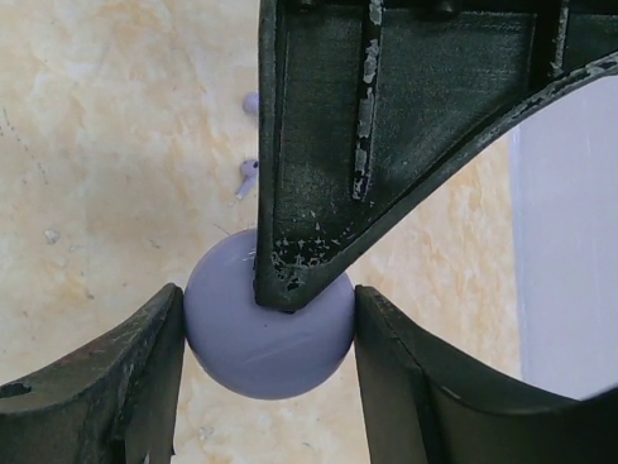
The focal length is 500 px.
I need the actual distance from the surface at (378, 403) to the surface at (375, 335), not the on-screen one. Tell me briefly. It's about 15 mm.
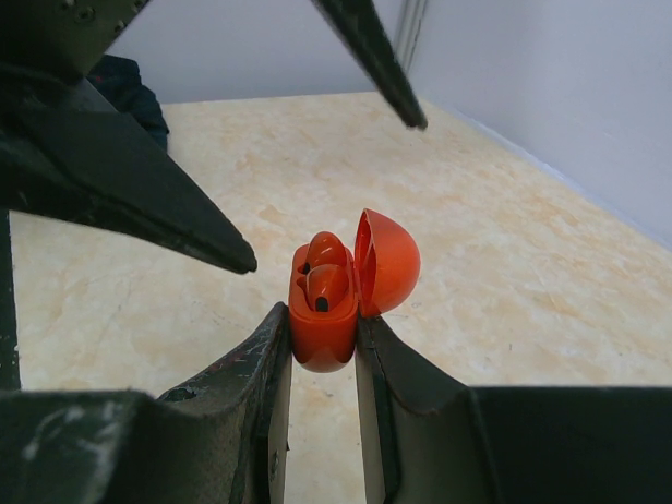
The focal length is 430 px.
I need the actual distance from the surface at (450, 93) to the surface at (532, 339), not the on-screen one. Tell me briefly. It's about 598 mm.
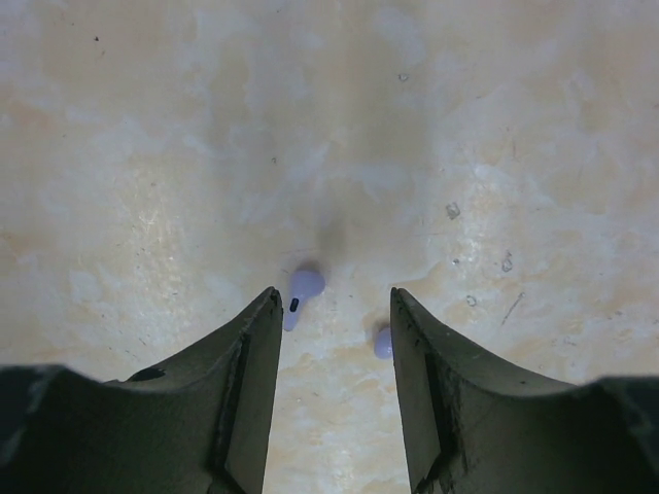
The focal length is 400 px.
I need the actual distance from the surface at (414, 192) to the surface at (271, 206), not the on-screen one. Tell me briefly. It's about 64 mm.
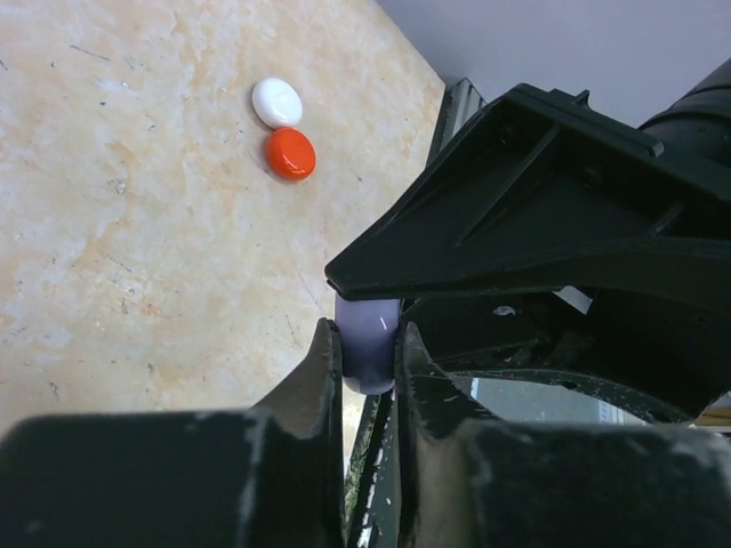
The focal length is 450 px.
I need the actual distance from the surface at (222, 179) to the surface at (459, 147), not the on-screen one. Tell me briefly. It's about 277 mm.
